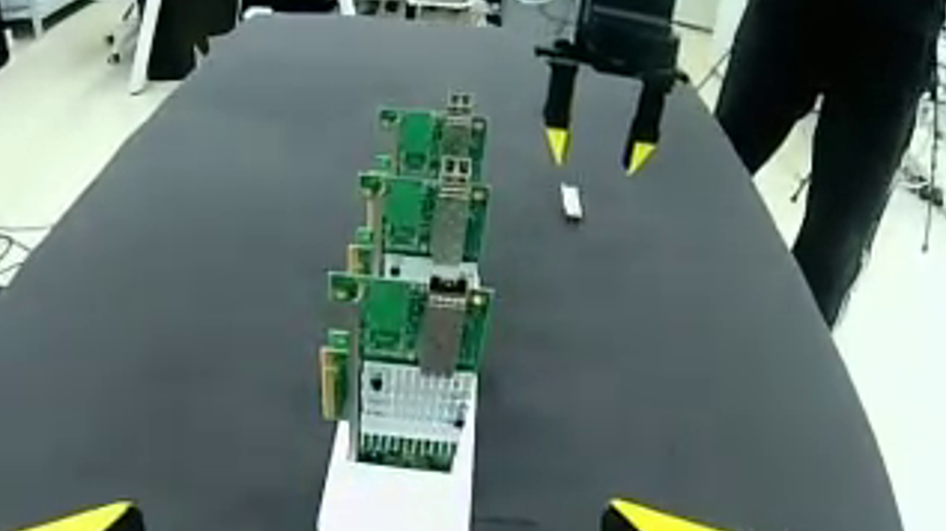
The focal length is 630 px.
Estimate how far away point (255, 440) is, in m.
0.358
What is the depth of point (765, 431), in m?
0.362
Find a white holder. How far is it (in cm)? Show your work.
Pixel: (380, 508)
Edges: (326, 476), (472, 485)
Span in the image = √((472 - 326)² + (485 - 476)²) = 146 px
Real span ≈ 8.0 cm
Distance from the camera = focal length × real span / span in the image = 630 × 8.0 / 146 = 34.5 cm
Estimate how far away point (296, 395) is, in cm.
38.5
